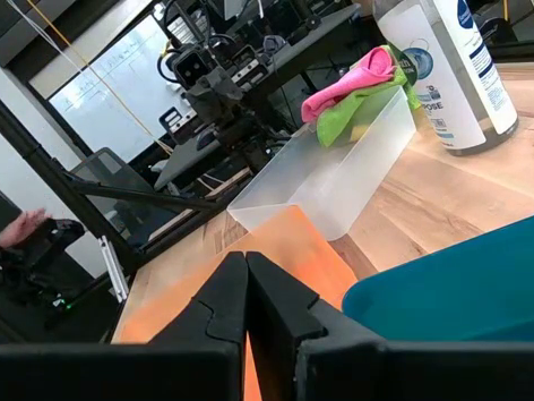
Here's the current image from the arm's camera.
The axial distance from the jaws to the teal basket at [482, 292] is 108 millimeters.
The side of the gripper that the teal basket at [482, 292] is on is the right.
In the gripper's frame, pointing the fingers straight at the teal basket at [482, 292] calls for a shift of 164 millimeters right and 81 millimeters down.
